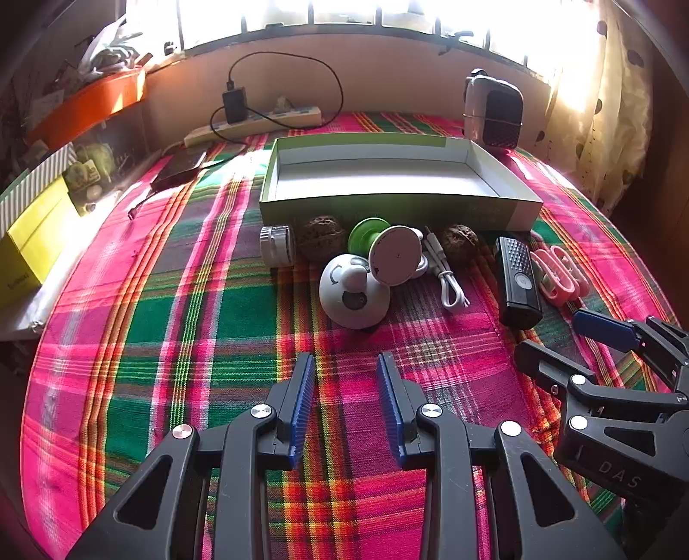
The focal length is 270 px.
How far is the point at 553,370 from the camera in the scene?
0.093 metres

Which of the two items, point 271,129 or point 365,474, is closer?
point 365,474

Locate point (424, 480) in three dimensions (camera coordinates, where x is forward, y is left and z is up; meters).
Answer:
(0.091, -0.035, -0.082)

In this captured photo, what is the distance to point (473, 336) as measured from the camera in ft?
0.455

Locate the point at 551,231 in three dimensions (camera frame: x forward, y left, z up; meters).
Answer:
(0.211, -0.217, 0.064)

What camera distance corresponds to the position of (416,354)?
0.434 feet

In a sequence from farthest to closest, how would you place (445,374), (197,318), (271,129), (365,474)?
1. (271,129)
2. (197,318)
3. (445,374)
4. (365,474)

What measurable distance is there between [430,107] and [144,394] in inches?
27.43

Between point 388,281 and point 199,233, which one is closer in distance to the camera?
point 388,281

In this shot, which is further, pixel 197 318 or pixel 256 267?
pixel 256 267

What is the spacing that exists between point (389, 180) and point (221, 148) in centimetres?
29.4

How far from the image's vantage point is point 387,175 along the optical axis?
10.04 inches

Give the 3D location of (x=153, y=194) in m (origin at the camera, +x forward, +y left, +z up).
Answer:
(0.257, 0.244, 0.124)

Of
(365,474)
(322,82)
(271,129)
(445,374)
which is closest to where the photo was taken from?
(365,474)

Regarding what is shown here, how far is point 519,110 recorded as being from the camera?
0.931 ft

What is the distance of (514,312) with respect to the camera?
0.422 feet

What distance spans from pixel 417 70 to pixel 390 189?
1.464ft

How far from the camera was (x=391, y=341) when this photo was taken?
13.8 cm

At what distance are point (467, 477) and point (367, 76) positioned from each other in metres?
0.631

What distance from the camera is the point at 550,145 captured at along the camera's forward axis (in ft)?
1.721

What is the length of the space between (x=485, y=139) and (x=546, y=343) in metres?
0.338

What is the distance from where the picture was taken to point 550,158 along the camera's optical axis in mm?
544

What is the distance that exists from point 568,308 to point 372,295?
0.158 meters
